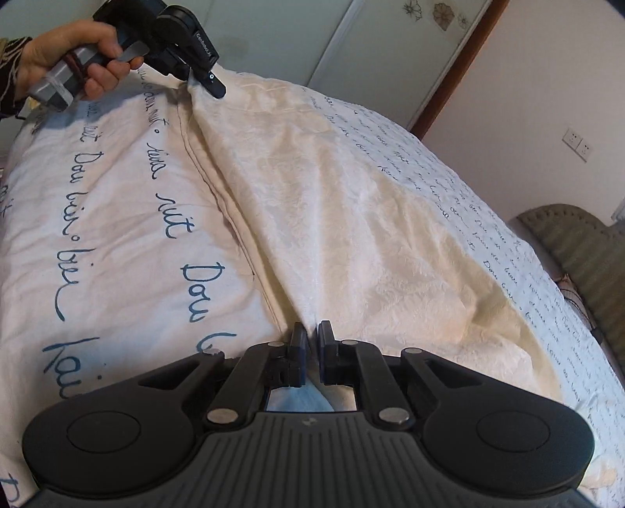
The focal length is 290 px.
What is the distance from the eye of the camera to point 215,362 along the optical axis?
82 mm

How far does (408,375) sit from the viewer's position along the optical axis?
0.258 feet

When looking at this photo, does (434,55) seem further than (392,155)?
Yes

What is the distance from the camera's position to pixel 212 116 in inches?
9.29

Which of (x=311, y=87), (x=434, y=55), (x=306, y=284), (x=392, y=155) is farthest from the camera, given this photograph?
(x=434, y=55)

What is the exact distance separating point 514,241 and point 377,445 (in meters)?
0.703

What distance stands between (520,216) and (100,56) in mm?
1581

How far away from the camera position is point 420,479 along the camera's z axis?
0.126 feet

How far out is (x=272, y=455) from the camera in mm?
47

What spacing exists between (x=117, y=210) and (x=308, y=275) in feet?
0.401

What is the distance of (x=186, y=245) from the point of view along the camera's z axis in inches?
5.98

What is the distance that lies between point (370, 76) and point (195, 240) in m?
1.265

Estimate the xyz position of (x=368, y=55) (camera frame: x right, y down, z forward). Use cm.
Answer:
(24.0, -86.0, 97.3)

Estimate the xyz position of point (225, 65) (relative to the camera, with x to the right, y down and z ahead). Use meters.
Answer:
(-0.265, -0.616, 0.732)

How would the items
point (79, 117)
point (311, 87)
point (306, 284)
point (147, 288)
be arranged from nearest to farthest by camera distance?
point (147, 288), point (306, 284), point (79, 117), point (311, 87)

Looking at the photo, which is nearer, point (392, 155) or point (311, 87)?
point (392, 155)

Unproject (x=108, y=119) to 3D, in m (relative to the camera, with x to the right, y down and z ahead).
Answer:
(-0.193, -0.137, 0.205)

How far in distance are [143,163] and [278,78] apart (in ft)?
2.930

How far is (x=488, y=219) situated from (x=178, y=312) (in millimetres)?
642

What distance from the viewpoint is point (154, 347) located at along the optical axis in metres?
0.108

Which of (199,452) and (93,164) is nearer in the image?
(199,452)

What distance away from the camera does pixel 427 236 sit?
0.256m

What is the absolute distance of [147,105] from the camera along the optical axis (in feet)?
0.789
